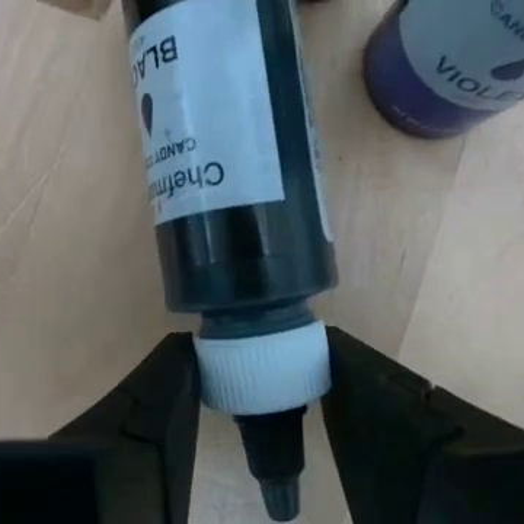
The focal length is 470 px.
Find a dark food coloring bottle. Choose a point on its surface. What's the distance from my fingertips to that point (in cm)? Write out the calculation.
Where the fingertips would meet: pixel (259, 346), depth ≈ 10.9 cm
Dark food coloring bottle: pixel (245, 240), depth ≈ 8.5 cm
Forward = object depth - fingertip depth = 8.5 - 10.9 = -2.4 cm
Right of the fingertips ≈ -0.5 cm
Down from the fingertips ≈ -2.3 cm
Straight-line distance = √(forward² + right² + down²) = √((-2.4)² + (-0.5)² + (-2.3)²) = 3.4 cm
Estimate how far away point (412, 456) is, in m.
0.064
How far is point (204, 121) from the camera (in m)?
0.084
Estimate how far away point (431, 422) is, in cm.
6.3
